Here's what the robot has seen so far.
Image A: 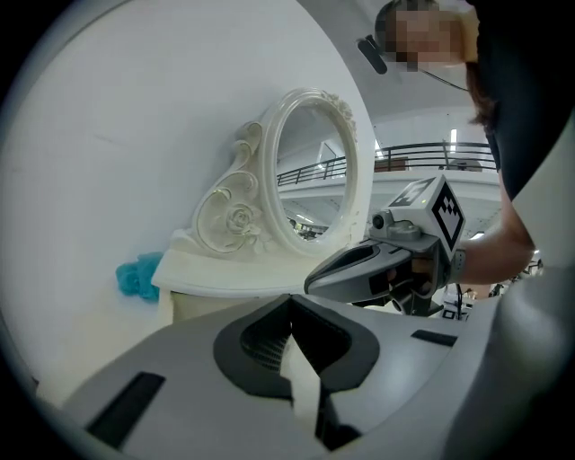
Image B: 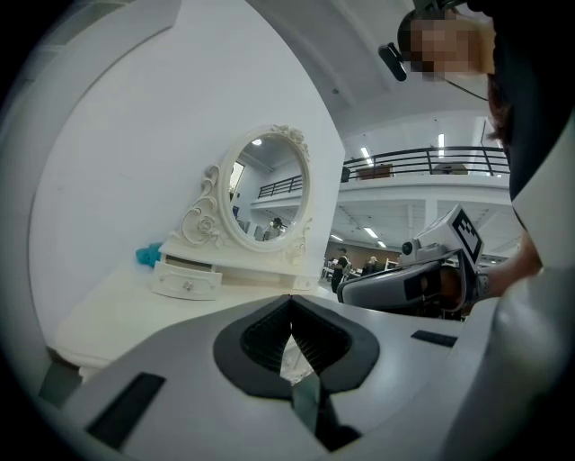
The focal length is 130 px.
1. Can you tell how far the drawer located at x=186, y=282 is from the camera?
Approximately 266 mm.
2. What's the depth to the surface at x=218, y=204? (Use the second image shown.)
490 mm or so.
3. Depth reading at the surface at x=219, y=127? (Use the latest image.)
It's 473 mm away.
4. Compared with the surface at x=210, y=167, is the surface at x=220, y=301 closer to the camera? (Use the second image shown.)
Yes
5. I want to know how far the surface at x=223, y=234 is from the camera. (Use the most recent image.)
Estimated at 522 mm.
